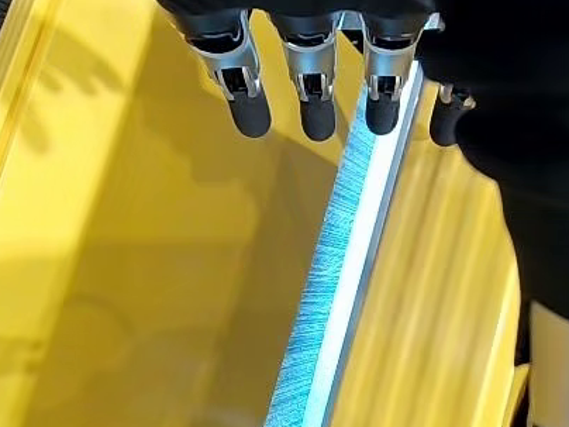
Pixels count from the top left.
[request] Tell me the distance from the camera to the point at [306, 47]. (Unit: cm)
[reply] 14.9
[request] Tell me the distance from the viewpoint to the point at [216, 64]. (Unit: cm)
[reply] 13.9
[request] Work out whether the point at [521, 171] or the point at [57, 374] is the more distant one.
[reply] point at [57, 374]
[request] The point at [555, 269] — depth? (Unit: cm)
[reply] 5.8
[request] If you measured from the camera, would the point at [66, 81] or the point at [554, 244] be closer?
[reply] point at [554, 244]
